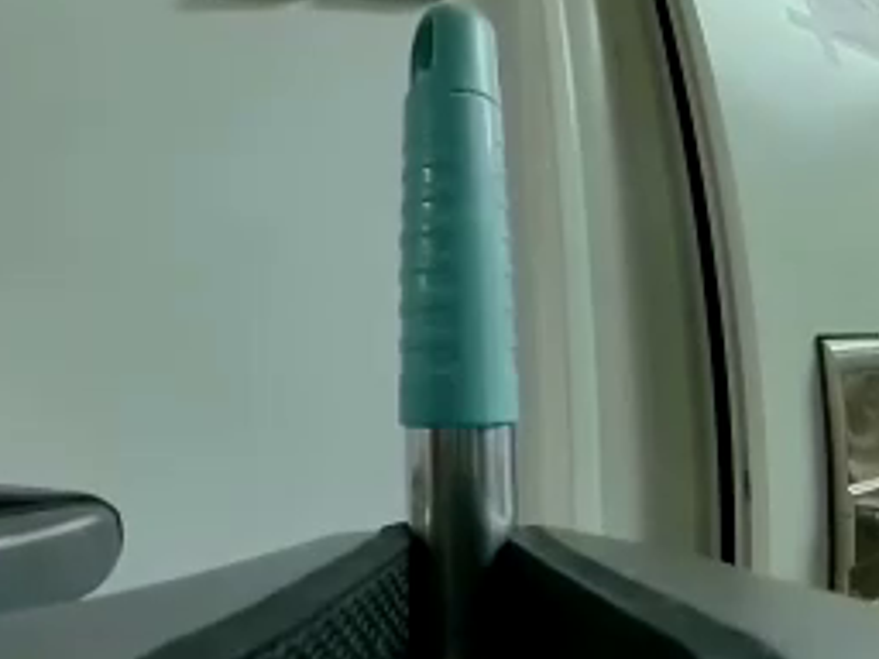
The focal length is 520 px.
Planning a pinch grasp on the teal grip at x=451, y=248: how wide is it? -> 22 mm
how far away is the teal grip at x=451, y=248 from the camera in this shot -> 107 mm
